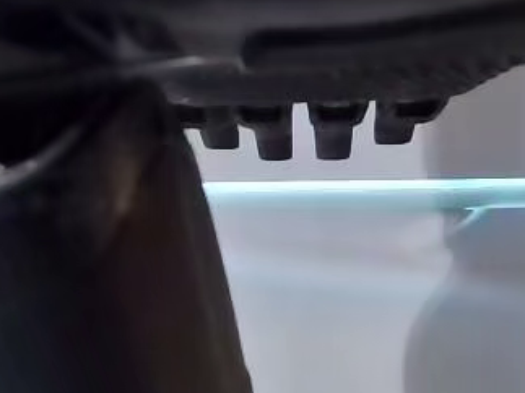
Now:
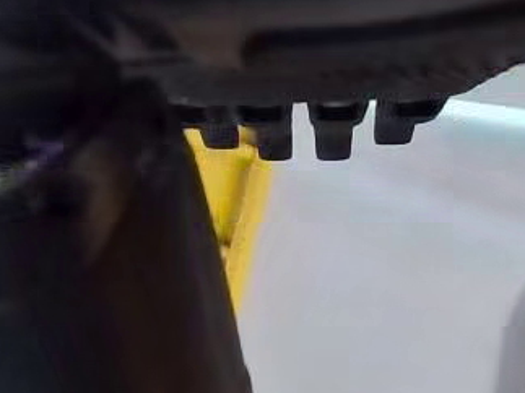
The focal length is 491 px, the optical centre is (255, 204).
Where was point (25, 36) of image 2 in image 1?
on the gripper
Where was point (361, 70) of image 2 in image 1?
on the gripper
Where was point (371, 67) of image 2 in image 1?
on the gripper
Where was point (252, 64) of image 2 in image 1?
on the gripper
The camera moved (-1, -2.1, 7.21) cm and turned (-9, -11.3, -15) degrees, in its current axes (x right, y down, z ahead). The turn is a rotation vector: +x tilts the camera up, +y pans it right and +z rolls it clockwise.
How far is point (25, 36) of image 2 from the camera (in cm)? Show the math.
Same point in image 1: it moves with the camera, so can't triangulate
Estimated depth ≈ 4.9 cm
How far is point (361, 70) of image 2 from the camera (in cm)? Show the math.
Same point in image 1: it moves with the camera, so can't triangulate
Estimated depth ≈ 6.0 cm
